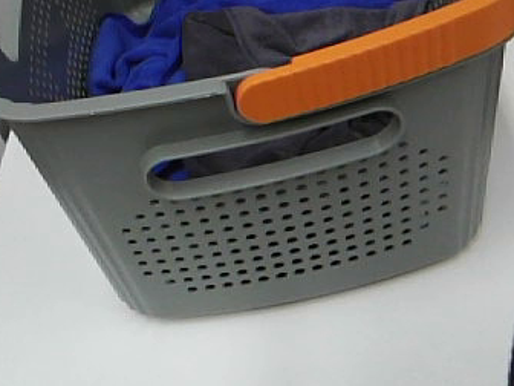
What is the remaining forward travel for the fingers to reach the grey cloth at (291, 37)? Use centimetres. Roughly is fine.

42

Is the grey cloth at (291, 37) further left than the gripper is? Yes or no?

no

